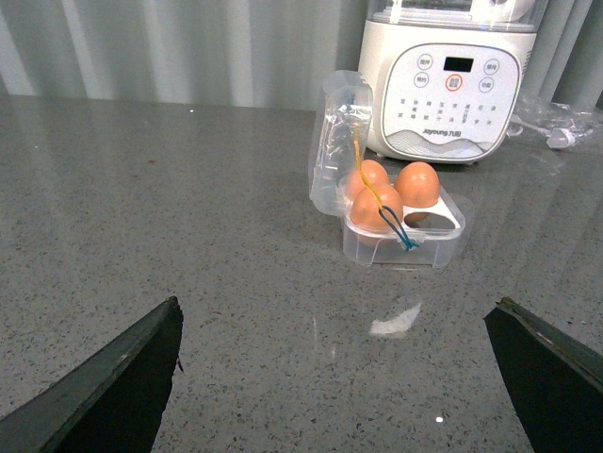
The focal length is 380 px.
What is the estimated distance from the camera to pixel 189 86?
71.9cm

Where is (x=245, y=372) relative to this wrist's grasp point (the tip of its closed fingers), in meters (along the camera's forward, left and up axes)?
(0.122, 0.042, -0.062)

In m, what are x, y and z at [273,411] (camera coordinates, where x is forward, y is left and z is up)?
(0.204, 0.015, -0.098)

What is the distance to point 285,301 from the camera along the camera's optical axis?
276 mm

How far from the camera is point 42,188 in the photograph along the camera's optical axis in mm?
410

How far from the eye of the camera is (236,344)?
0.241 m

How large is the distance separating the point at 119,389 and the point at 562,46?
2.711ft

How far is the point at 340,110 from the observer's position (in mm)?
257

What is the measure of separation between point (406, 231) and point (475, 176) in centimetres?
25.6

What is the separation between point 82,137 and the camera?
1.799ft

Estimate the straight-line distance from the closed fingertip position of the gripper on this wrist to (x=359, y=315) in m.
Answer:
0.173

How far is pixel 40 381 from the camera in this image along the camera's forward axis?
0.699 feet

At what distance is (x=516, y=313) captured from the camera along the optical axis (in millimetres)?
90

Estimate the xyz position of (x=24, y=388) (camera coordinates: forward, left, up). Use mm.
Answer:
(209, 156, -88)

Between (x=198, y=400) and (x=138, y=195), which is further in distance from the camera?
(x=138, y=195)

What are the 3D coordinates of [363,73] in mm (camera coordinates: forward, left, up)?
(498, -83, 211)

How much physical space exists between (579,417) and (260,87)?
2.387ft

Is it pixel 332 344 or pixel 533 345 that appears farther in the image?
pixel 332 344

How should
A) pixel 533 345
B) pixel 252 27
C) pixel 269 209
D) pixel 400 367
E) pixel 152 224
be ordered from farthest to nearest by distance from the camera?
pixel 252 27, pixel 269 209, pixel 152 224, pixel 400 367, pixel 533 345

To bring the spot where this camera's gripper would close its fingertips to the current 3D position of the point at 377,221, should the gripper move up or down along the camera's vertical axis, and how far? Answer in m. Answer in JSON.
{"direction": "up", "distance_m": 0.030}

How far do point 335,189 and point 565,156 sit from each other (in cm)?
48.5

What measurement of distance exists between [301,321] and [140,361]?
18.9 centimetres

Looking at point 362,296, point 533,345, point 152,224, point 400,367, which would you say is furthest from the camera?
point 152,224

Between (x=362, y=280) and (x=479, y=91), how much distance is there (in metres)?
0.290

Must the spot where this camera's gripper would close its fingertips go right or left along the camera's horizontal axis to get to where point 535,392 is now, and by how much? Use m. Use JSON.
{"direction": "right", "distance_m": 0.043}

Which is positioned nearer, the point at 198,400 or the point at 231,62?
the point at 198,400

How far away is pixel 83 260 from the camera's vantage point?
1.008 ft
